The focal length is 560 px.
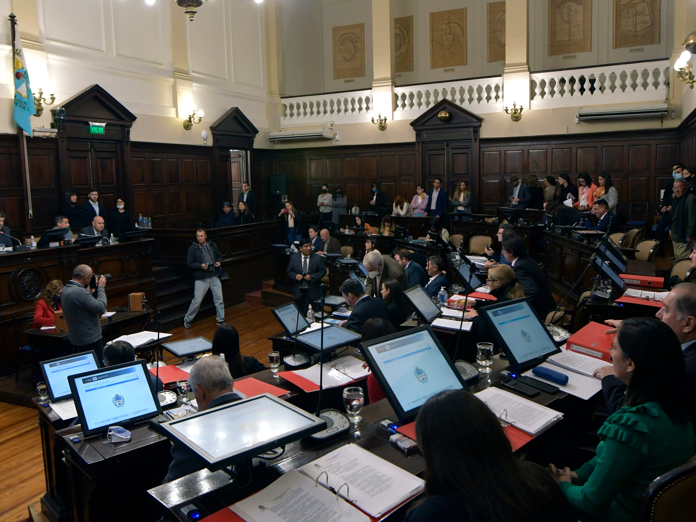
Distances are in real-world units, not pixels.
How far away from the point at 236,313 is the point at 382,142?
564cm

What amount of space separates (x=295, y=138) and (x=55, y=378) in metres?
11.0

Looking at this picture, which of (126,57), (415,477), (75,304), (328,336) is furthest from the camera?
(126,57)

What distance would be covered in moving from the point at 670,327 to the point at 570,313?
3.55m

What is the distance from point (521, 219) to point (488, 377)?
7373 millimetres

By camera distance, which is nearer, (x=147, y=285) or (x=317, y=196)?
(x=147, y=285)

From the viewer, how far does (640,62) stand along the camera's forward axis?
10.3 meters

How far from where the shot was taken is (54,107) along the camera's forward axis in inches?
348

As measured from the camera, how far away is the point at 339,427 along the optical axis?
7.30 feet

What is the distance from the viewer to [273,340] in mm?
4603

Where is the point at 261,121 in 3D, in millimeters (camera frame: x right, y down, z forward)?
(-2108, -3400, 13583)

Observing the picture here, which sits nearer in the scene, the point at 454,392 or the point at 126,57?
the point at 454,392

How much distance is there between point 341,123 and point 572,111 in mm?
5131

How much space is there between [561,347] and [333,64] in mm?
13225

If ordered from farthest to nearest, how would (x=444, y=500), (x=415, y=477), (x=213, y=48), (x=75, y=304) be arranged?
(x=213, y=48) → (x=75, y=304) → (x=415, y=477) → (x=444, y=500)

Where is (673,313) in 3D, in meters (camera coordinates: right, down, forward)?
(1.42, 0.23, 2.44)

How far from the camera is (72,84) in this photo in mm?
9158

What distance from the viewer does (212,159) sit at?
12170mm

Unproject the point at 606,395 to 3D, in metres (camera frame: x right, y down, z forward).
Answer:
(1.11, 0.58, 2.40)

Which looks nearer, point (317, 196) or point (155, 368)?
point (155, 368)

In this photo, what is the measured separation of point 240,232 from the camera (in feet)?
33.8

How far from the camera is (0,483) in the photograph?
4.18m

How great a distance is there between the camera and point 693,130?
8.45 meters
